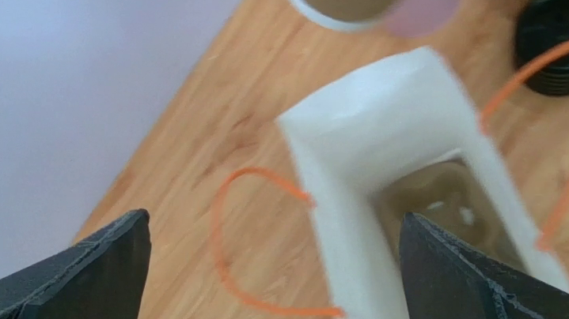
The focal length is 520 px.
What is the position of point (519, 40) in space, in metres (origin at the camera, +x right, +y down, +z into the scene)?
(0.226, -0.115, 0.497)

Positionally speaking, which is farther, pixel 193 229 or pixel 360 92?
pixel 193 229

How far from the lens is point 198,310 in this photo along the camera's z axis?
0.66m

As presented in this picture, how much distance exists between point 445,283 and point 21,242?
2.431 feet

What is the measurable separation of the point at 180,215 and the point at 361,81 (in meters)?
0.43

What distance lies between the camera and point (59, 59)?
0.61 m

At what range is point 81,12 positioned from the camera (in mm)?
602

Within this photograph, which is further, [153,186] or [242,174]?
[153,186]

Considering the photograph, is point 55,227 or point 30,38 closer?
point 30,38

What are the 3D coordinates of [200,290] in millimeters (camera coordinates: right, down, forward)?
(-109, 171, 664)

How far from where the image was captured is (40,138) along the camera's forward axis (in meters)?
0.66

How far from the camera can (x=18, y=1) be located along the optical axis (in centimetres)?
54.5

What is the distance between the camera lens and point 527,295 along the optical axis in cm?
8.7

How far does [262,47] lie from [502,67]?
0.32 m

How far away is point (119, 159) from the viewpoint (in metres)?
0.77

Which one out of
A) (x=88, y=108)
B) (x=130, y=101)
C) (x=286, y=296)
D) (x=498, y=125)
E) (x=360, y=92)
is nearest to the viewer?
(x=360, y=92)

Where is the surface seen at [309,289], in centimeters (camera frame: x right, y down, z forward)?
(2.9, 15.2, 60.1)

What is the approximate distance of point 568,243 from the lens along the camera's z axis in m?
0.50

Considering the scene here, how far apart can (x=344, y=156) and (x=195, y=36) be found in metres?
0.41

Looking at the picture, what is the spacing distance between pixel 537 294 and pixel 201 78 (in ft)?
2.33

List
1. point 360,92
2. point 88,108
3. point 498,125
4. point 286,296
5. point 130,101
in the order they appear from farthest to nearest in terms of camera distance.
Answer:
point 130,101, point 88,108, point 286,296, point 498,125, point 360,92

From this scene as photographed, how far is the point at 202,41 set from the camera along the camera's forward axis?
75.8 cm

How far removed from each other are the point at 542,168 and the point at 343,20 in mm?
367
